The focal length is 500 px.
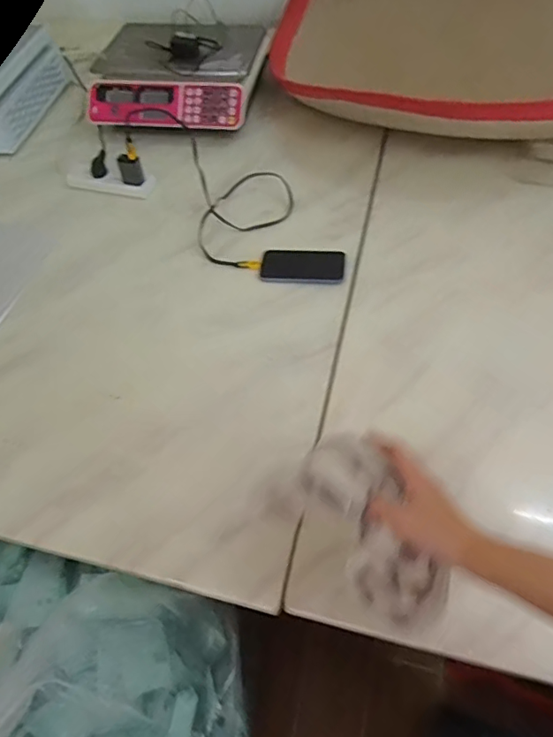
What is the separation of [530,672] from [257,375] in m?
0.478

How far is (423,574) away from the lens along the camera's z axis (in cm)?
46.6

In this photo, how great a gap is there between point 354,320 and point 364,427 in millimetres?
217

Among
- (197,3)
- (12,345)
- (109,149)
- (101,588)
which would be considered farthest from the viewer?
(197,3)

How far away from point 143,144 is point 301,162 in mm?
339

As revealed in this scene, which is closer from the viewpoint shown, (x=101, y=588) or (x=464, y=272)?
(x=101, y=588)

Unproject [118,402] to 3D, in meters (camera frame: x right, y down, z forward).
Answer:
(-0.232, 0.050, 0.731)

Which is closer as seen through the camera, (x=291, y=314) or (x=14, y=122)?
(x=291, y=314)

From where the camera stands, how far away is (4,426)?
2.410ft

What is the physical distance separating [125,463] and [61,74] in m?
1.044

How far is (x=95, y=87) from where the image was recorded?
1066mm

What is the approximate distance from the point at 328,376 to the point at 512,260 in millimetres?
389

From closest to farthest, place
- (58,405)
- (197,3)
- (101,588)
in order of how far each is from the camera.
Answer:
(101,588) → (58,405) → (197,3)

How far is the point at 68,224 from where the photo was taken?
974 millimetres

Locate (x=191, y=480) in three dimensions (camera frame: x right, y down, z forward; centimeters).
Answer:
(-11.4, 14.9, 66.5)

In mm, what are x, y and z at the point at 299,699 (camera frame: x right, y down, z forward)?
(55, 780, 1174)

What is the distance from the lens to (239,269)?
0.859m

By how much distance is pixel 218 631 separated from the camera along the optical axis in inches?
25.64

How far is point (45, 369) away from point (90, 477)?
213 millimetres

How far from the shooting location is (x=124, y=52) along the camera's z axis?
107.4 centimetres

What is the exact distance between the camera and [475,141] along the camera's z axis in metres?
0.947

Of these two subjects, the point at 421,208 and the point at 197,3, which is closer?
the point at 421,208

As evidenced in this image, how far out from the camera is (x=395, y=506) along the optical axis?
1.524 feet
